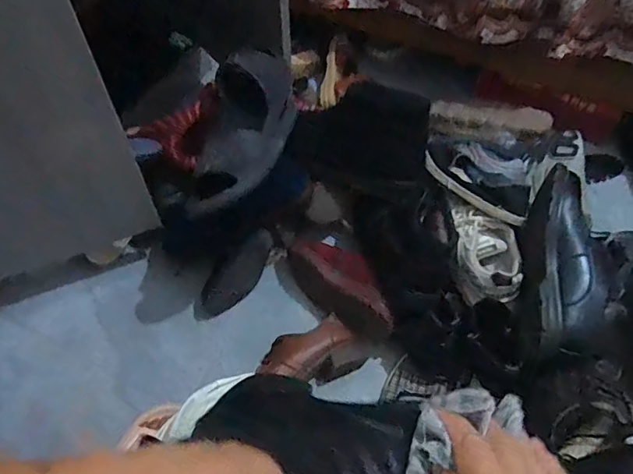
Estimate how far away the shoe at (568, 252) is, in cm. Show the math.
Edges: (559, 163), (559, 352)
True size across the line of sight ≈ 26.8 cm
Apparent size = 352 − 163 = 189 px
Focal length ≈ 510 px
Distance from the camera = focal length × true size / apparent size = 510 × 26.8 / 189 = 72.3 cm
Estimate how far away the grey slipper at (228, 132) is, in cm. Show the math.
Edges: (258, 51), (212, 213)
True size across the line of sight ≈ 25.0 cm
Apparent size = √((258 − 212)² + (213 − 51)²) = 168 px
Distance from the camera = focal length × true size / apparent size = 510 × 25.0 / 168 = 75.9 cm
